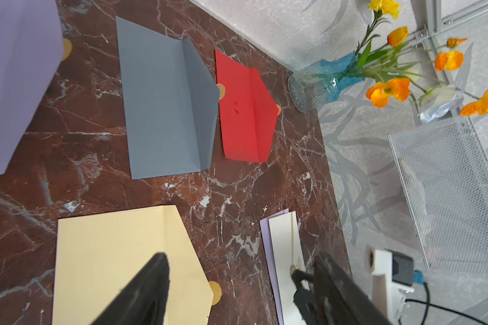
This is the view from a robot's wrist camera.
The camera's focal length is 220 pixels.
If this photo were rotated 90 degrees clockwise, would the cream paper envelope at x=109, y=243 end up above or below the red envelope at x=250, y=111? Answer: above
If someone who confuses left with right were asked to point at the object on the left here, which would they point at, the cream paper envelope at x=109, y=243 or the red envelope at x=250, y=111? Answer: the red envelope
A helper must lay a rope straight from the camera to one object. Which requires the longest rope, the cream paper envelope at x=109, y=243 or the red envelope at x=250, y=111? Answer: the red envelope
